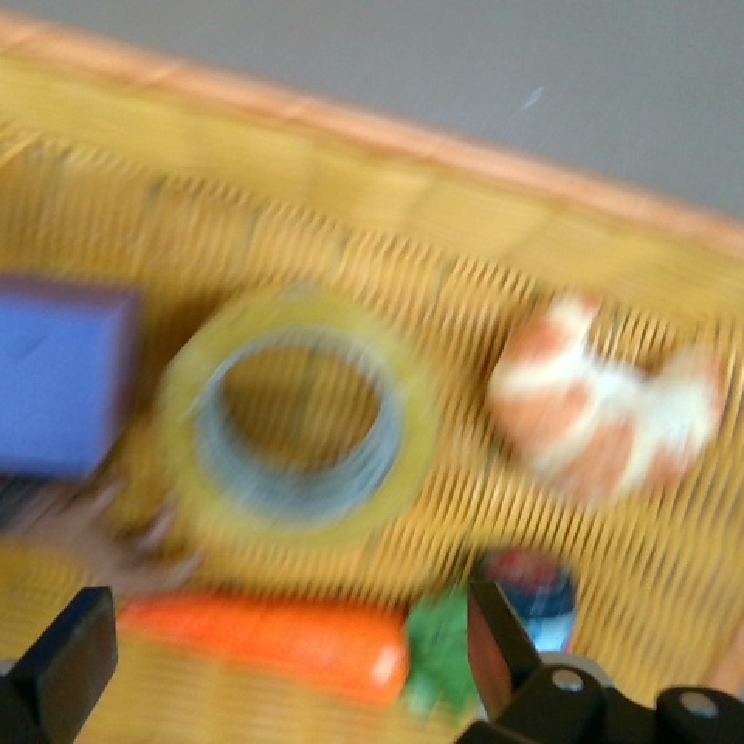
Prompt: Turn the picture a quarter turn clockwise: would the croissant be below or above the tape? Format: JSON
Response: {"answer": "below"}

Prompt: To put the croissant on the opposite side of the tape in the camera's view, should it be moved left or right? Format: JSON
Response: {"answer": "left"}

